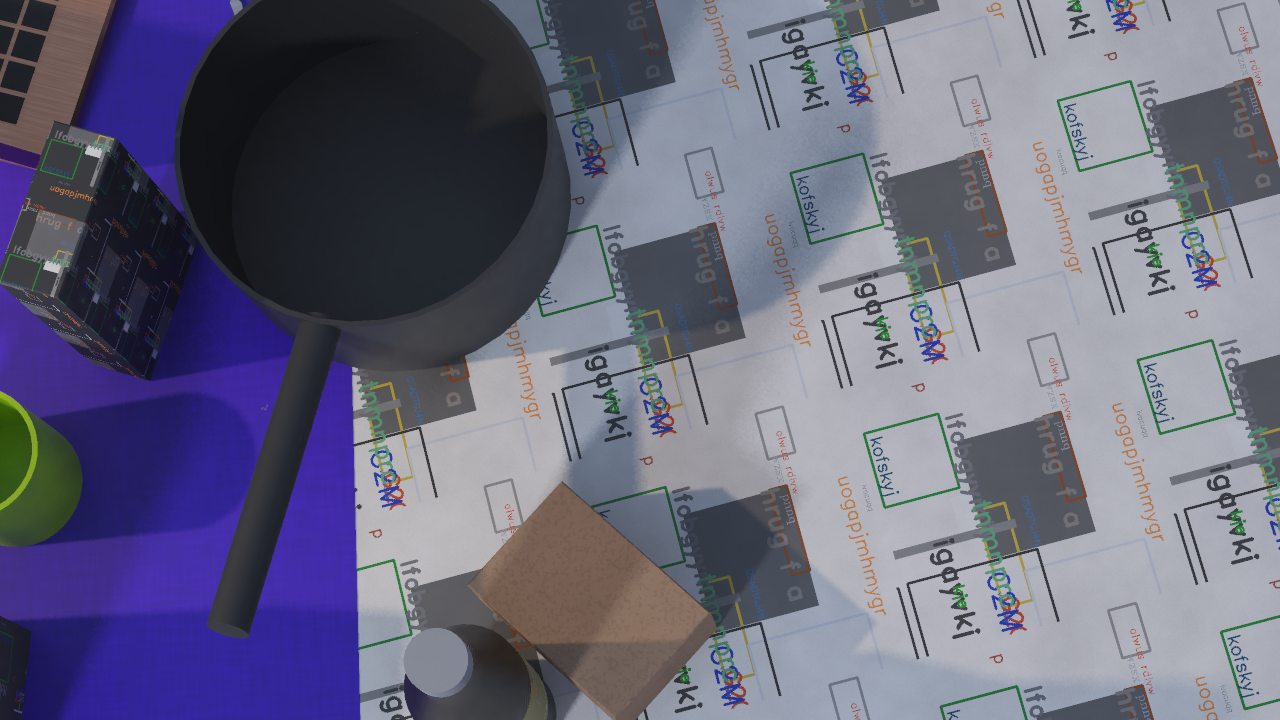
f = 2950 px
[INFO] distance camera to the pot located at column 366, row 204: 164 centimeters
[INFO] d(the box located at column 593, row 605, the bottle located at column 472, row 678): 16 centimeters
[INFO] depth of the spot at column 555, row 577: 153 centimeters
[INFO] farther one between the bottle located at column 472, row 678 and the spot at column 627, row 320: The spot at column 627, row 320
[INFO] the box located at column 593, row 605 z distance from camera: 153 centimeters
